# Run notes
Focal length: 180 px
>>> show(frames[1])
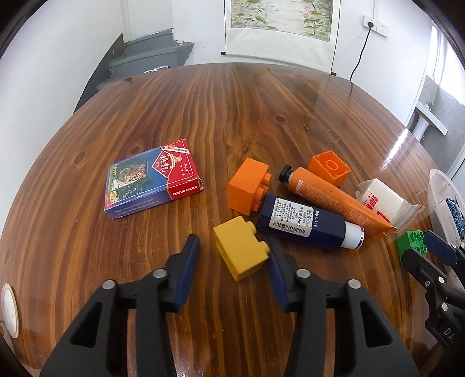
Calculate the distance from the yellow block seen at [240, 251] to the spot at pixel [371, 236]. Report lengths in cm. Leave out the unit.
12.2
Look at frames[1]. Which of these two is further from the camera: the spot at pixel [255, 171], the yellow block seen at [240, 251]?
spot at pixel [255, 171]
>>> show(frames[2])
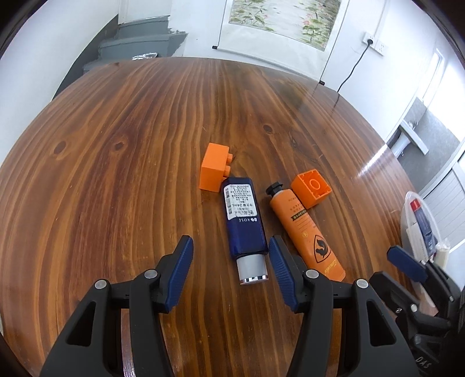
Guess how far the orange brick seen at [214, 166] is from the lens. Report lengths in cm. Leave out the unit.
14.4
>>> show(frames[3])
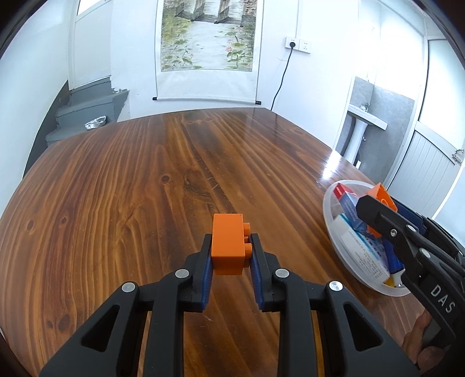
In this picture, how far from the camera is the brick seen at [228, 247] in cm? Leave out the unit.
9.9
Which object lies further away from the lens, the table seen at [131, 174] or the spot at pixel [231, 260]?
table seen at [131, 174]
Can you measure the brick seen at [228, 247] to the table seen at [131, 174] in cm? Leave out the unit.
28.3
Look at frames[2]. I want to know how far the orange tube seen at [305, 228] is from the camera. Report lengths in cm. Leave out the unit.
13.7
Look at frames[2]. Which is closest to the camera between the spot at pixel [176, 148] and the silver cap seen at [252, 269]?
silver cap seen at [252, 269]
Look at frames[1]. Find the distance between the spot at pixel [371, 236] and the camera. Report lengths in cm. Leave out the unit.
11.9
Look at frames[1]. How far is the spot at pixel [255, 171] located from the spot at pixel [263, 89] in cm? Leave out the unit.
27.5
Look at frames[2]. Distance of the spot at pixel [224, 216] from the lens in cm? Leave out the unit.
15.4
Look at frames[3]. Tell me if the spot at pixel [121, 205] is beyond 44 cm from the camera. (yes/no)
no
